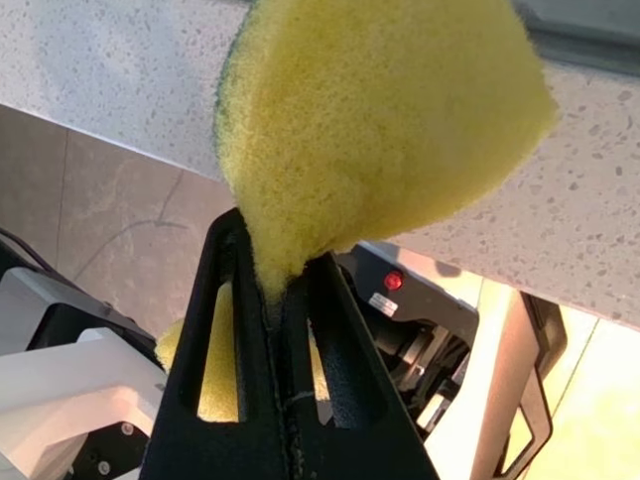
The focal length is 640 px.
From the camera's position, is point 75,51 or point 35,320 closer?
point 75,51

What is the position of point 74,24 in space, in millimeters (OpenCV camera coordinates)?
(-159, -141, 397)

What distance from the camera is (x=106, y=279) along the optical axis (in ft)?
5.23

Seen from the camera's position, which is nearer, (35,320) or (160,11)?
(160,11)

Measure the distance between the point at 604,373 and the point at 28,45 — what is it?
108.7 centimetres

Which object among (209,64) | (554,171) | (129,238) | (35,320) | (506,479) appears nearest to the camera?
(554,171)

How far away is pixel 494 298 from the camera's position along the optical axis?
968 mm

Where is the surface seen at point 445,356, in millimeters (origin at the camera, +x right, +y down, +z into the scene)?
(203, 197, 1124)

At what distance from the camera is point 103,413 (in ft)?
1.33

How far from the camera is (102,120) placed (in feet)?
1.34

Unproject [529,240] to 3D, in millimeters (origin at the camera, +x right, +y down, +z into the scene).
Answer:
(95, 1, 319)

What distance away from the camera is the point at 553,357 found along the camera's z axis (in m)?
1.22

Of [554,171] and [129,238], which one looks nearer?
[554,171]

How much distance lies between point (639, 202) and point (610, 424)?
1.02 m

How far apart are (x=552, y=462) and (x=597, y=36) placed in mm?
955

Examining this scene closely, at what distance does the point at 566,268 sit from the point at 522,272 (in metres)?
0.02

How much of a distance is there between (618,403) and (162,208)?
3.260 ft

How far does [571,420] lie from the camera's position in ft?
3.97

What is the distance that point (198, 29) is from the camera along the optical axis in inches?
14.22

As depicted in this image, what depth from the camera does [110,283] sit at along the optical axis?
1.59m

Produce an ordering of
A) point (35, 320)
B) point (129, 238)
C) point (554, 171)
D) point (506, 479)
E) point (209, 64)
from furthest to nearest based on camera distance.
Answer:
point (129, 238), point (506, 479), point (35, 320), point (209, 64), point (554, 171)

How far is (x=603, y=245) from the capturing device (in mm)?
308

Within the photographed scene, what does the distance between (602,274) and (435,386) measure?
859 mm
